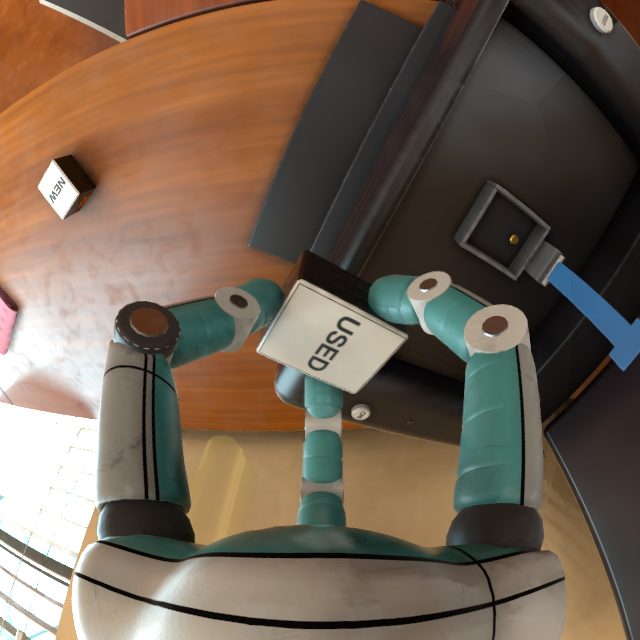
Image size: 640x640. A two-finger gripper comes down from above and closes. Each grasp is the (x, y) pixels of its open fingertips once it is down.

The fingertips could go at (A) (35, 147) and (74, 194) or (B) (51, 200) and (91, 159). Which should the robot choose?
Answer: B

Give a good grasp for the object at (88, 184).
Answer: [[51, 159], [93, 211]]

